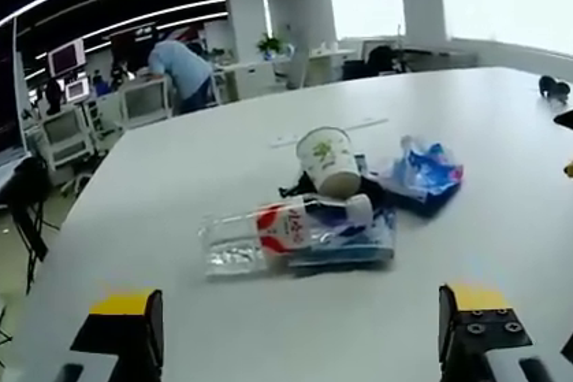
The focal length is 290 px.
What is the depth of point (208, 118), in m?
0.936
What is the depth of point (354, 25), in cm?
389.5
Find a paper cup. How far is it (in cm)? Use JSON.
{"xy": [330, 162], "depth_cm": 33.7}
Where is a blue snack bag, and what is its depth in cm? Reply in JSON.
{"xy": [424, 173], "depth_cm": 36.7}
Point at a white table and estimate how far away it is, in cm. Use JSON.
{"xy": [237, 379], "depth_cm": 17.2}
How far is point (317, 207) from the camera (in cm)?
28.5
